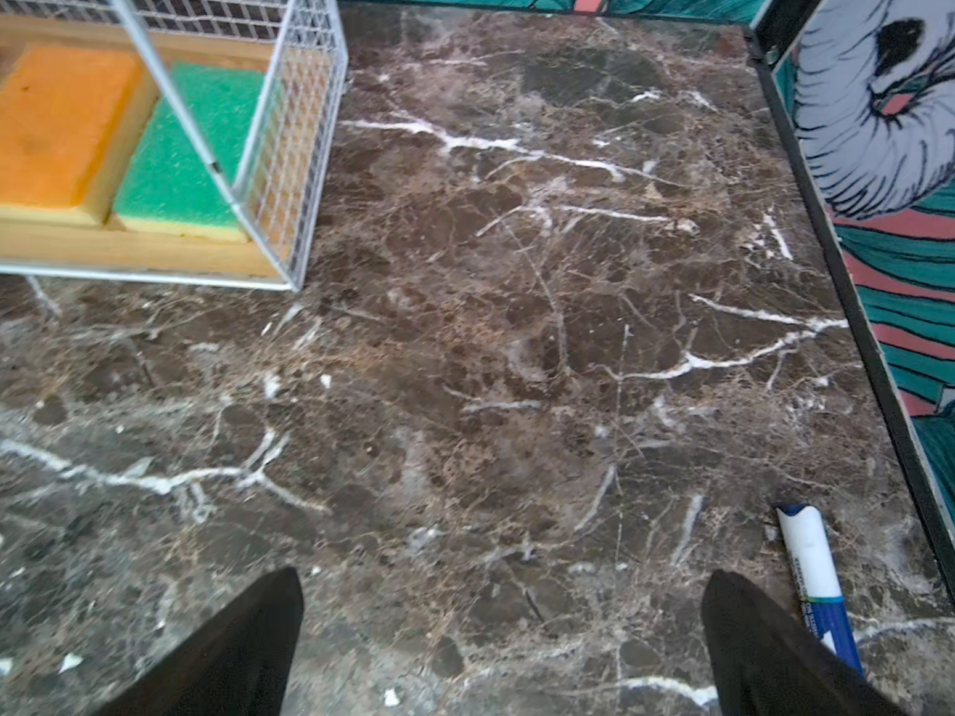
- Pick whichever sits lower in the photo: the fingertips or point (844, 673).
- Point (844, 673) is lower in the photo.
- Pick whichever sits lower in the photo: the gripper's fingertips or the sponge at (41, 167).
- In the photo, the gripper's fingertips appear lower than the sponge at (41, 167).
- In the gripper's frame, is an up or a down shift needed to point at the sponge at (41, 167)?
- For pointing at the sponge at (41, 167), the required vertical shift in gripper coordinates is up.
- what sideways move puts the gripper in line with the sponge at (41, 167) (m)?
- The left/right displacement of the sponge at (41, 167) relative to the tool tip is 0.26 meters left.
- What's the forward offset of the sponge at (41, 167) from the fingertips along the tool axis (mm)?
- Measured along the approach axis, the fingertips are short of the sponge at (41, 167) by 204 millimeters.
